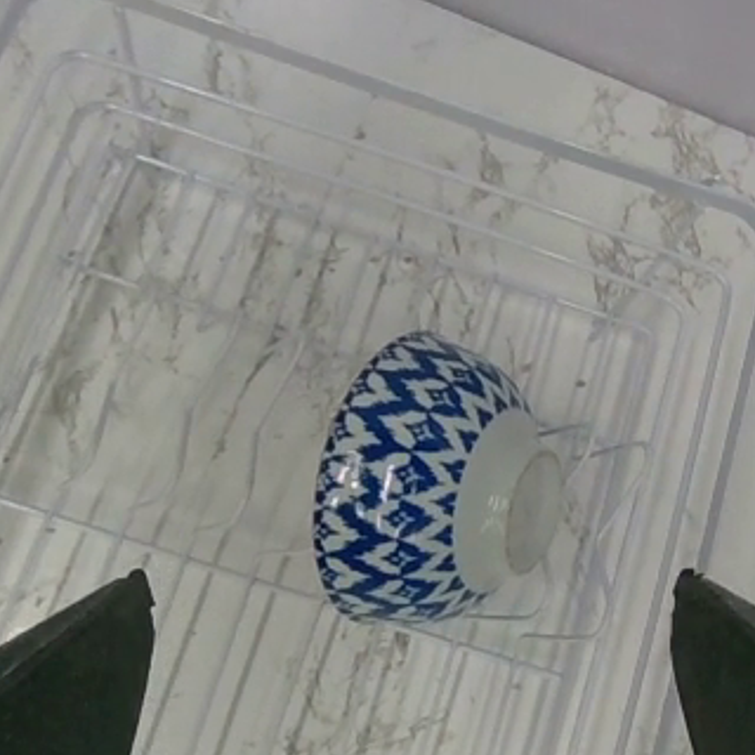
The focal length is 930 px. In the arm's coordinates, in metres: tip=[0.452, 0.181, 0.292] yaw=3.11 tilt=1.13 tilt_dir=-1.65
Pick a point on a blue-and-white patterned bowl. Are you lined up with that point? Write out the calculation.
Blue-and-white patterned bowl: at (437, 489)
Going straight down, the gripper lands at: (342, 679)
Offset right in the image ≈ 0.026 m
Offset up in the image ≈ 0.057 m
Image right, in the arm's axes = (cos(yaw), sin(yaw)) = (cos(3.11), sin(3.11)) = (-1.000, 0.032)
Image up, in the arm's axes = (-sin(yaw), cos(yaw)) = (-0.032, -1.000)
Move = offset right * image right + offset up * image up = 0.026 * (-1.000, 0.032) + 0.057 * (-0.032, -1.000) = (-0.028, -0.056) m
New position = tip + move = (0.452, 0.181) + (-0.028, -0.056) = (0.424, 0.125) m
Distance to move = sqrt((-0.028)^2 + (-0.056)^2) = 0.063 m
Lined up (within 0.02 m)? 0.063 >= 0.02, so no
